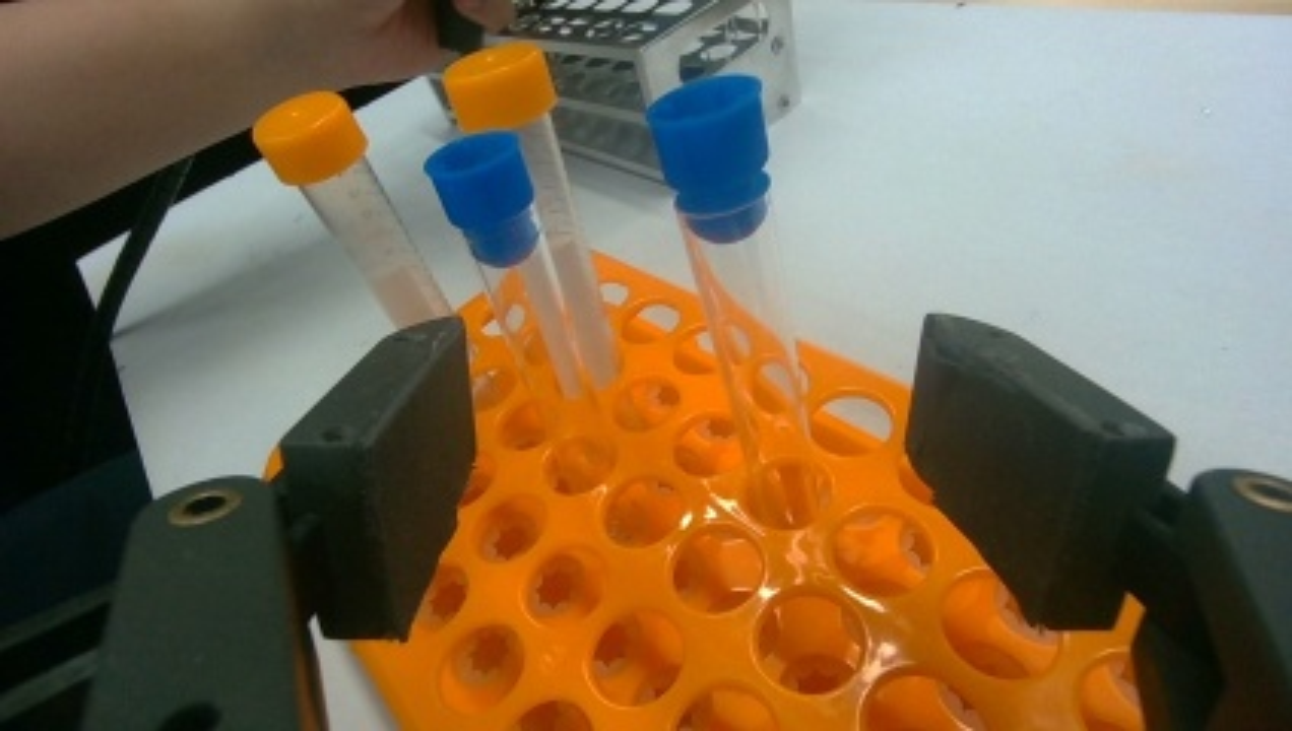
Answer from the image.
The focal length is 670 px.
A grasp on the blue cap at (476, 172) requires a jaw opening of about 1.4 cm.
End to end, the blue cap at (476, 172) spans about 2.3 cm.
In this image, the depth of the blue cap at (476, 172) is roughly 10.4 cm.
